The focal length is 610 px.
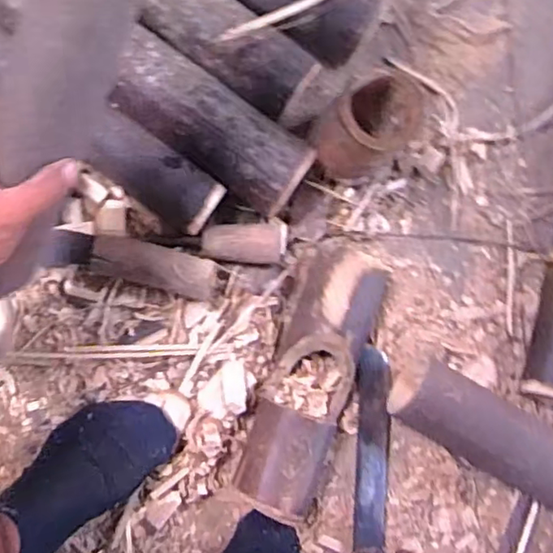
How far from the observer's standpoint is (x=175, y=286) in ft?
1.980

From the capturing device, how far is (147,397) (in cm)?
62.2

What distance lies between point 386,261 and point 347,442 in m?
0.204

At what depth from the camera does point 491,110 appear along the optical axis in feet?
2.508

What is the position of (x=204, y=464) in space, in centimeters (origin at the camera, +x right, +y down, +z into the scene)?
(-7.4, 19.2, 61.8)

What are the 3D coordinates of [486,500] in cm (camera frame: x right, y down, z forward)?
(22.6, 24.3, 69.0)

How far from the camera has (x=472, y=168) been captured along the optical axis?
2.431 feet

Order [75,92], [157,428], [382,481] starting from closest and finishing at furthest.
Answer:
[75,92]
[157,428]
[382,481]

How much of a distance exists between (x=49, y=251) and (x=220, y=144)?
210mm

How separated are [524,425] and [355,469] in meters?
0.175

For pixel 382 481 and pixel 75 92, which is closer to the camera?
pixel 75 92

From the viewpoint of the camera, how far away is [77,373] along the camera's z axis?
0.617m

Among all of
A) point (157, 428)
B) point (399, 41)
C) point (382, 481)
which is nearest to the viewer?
point (157, 428)

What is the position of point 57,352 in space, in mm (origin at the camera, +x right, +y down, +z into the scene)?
(-227, 79, 613)

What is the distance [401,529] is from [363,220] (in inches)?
13.13

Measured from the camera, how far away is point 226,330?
0.652 m

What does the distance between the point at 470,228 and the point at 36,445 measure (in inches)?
21.12

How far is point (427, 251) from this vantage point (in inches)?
28.26

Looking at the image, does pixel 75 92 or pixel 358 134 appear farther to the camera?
pixel 358 134

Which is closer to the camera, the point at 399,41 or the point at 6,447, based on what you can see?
the point at 6,447

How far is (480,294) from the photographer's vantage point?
0.721 m

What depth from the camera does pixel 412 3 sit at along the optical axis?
0.745 metres

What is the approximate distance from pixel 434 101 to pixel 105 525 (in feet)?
1.959
